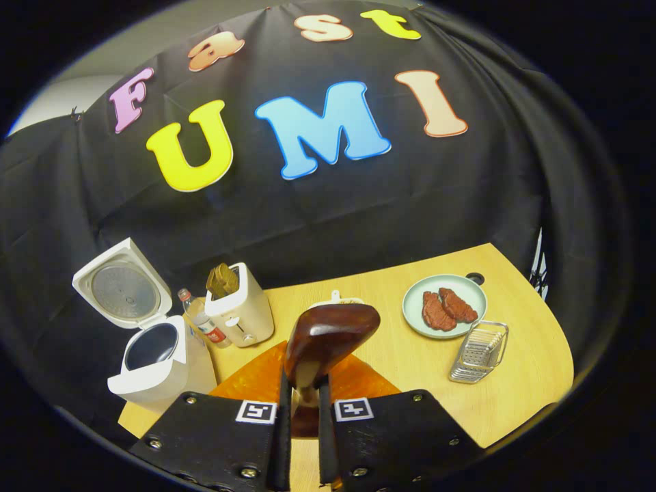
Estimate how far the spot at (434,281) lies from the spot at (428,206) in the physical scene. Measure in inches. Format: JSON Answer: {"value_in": 11.5}
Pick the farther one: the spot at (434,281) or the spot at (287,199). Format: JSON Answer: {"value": "spot at (287,199)"}
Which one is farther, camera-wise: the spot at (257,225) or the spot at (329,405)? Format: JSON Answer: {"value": "spot at (257,225)"}
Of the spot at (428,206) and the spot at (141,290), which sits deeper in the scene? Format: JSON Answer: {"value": "spot at (428,206)"}
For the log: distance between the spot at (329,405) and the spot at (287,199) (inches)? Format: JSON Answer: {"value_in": 25.3}
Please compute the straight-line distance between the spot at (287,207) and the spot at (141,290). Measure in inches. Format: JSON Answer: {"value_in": 19.7}
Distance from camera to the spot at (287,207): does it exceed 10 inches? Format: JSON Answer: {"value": true}
